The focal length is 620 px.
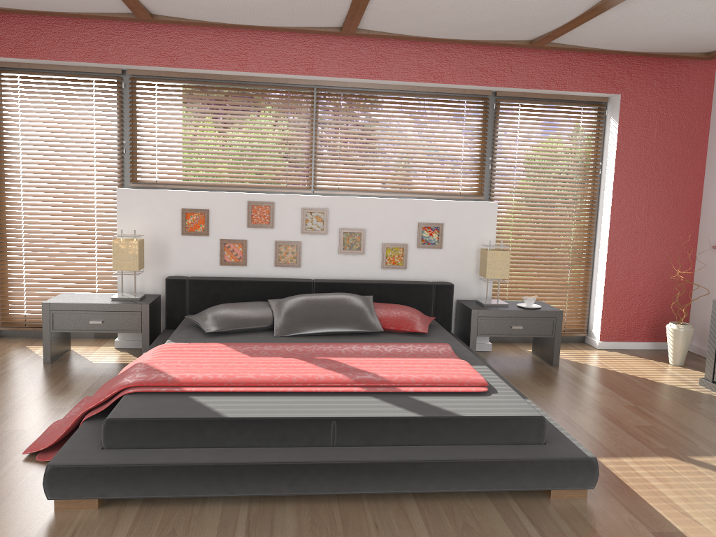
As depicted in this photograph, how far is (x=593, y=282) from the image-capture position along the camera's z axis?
537 cm

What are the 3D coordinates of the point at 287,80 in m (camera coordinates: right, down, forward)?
(-0.55, -1.47, 4.84)

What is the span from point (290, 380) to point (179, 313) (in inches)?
75.4

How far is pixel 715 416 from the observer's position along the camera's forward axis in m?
3.68

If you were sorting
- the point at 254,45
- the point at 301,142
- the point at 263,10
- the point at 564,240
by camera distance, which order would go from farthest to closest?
the point at 564,240, the point at 301,142, the point at 254,45, the point at 263,10

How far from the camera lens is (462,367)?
322 cm

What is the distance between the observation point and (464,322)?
4.69m

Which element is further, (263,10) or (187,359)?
(263,10)

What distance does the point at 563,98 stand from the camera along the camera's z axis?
511cm

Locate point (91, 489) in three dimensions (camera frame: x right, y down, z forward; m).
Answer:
(-1.00, 0.83, 2.33)

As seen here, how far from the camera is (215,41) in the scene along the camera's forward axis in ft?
15.1

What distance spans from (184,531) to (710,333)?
367 centimetres

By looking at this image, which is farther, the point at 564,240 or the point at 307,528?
the point at 564,240

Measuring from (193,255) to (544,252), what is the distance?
289 cm

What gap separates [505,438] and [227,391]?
49.5 inches

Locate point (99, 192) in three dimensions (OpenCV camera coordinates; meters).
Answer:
(-2.00, -0.59, 4.81)

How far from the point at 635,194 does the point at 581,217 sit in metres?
0.46

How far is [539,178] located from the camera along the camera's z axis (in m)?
5.21

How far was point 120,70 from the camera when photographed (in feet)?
15.4

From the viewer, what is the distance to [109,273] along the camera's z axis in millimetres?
4894

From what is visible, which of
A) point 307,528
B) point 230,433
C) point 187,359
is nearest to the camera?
point 307,528

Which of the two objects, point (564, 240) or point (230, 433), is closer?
point (230, 433)

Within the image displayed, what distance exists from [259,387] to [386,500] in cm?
78
